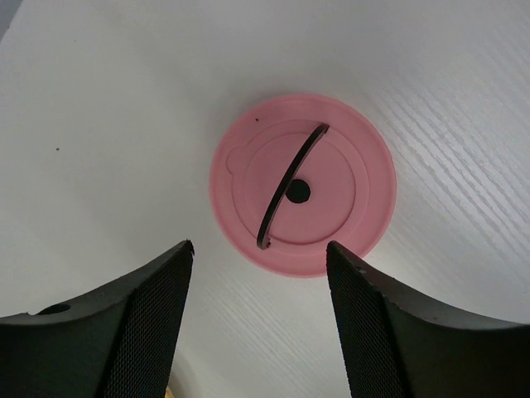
Would you agree or disagree with calling it a mistake to say the pink lid is left of the gripper from the camera's view?
agree
Should an alarm that triggers when the pink lid is left of the gripper in the camera view stay silent?
yes
